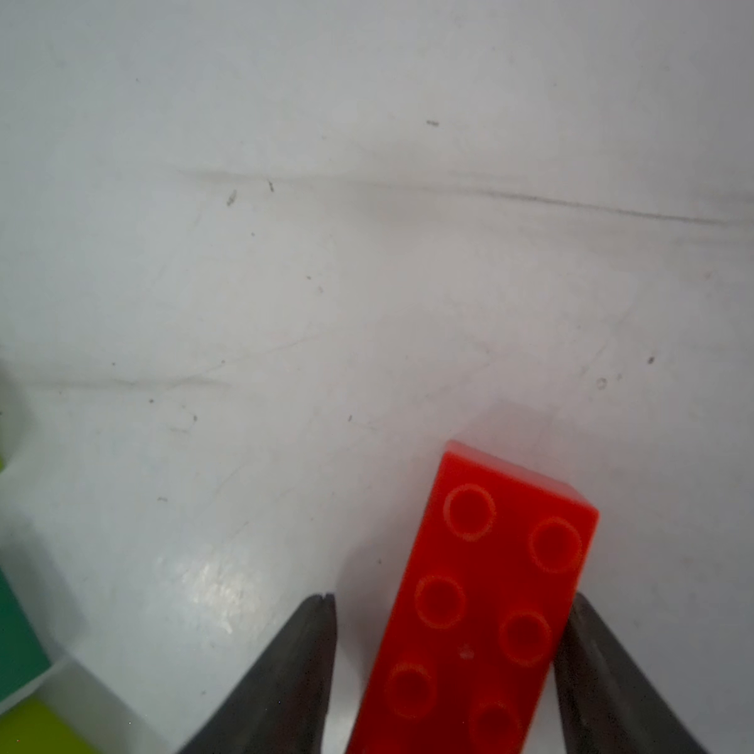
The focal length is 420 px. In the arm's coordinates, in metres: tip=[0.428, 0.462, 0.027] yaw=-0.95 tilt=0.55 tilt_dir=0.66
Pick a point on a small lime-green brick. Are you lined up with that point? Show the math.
Small lime-green brick: pixel (27, 731)
Going straight down, the gripper lands at: (443, 618)
Gap right in the picture ≈ -0.098 m
Gap up in the picture ≈ -0.027 m
Picture right, in the arm's axes = (cos(yaw), sin(yaw)) = (cos(-0.95), sin(-0.95)) = (0.582, -0.813)
Picture up, in the arm's axes = (-sin(yaw), cos(yaw)) = (0.813, 0.582)
Move = gap right × picture right + gap up × picture up = -0.098 × (0.582, -0.813) + (-0.027) × (0.813, 0.582) = (-0.079, 0.064) m
Target = tip + move = (0.428, 0.462) + (-0.079, 0.064) = (0.349, 0.526) m
Distance to move = √((-0.079)² + 0.064²) = 0.102 m
Lined up (within 0.02 m)? 0.102 ≥ 0.02, so no
